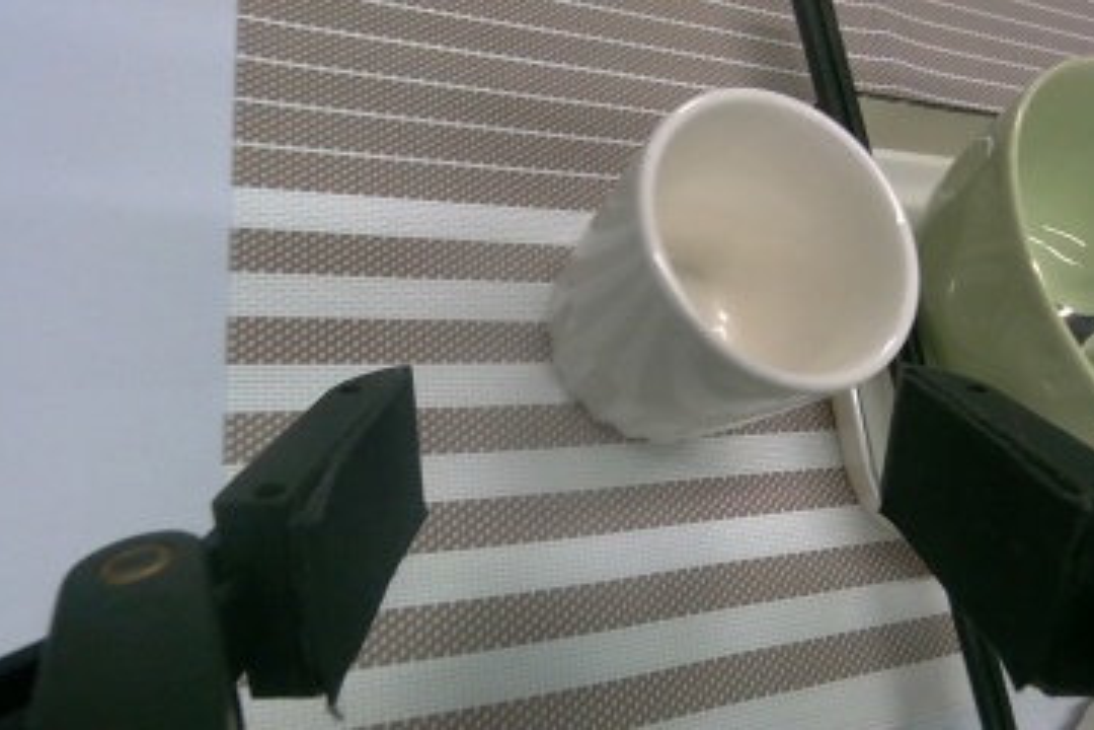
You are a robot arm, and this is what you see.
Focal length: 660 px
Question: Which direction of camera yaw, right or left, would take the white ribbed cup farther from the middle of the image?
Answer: Left

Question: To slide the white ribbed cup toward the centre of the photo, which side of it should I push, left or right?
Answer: Right

